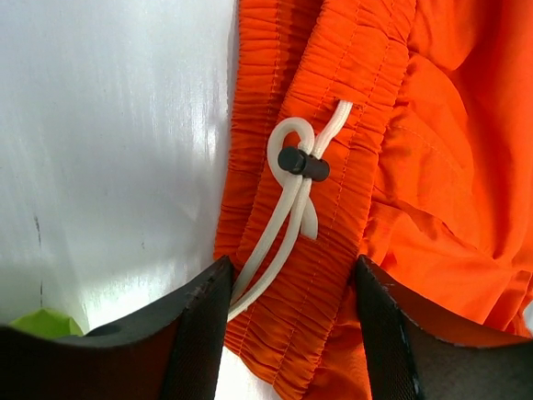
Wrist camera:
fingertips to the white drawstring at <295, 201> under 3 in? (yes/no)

Yes.

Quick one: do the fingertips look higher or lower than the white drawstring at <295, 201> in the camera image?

Lower.

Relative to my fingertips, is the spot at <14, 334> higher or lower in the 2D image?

Lower.

